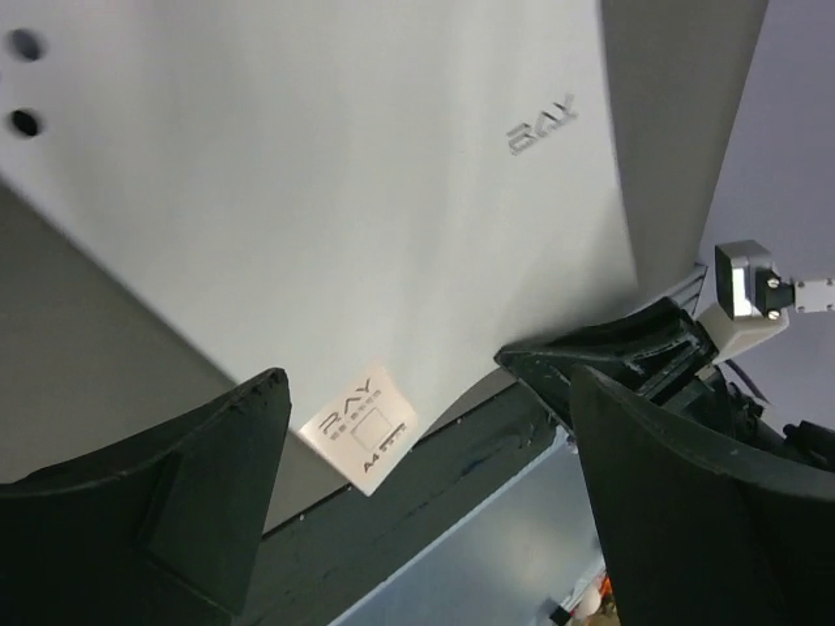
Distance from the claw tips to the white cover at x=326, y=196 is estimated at 135 millimeters.
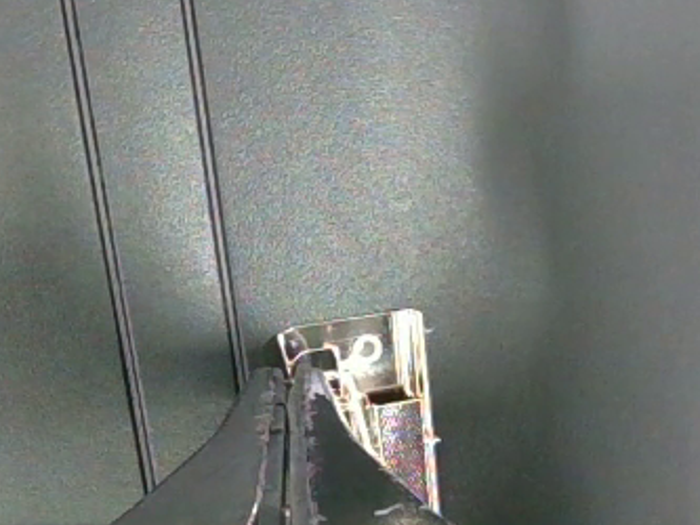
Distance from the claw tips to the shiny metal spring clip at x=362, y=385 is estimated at 18 millimeters.
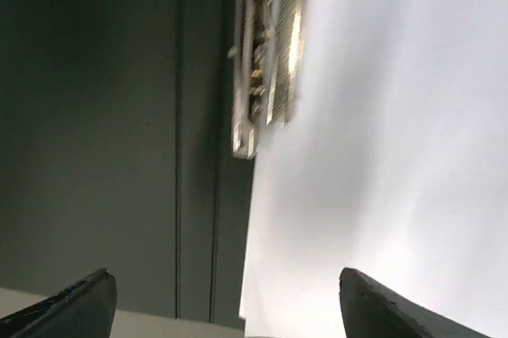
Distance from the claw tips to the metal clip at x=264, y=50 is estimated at 95 millimeters.
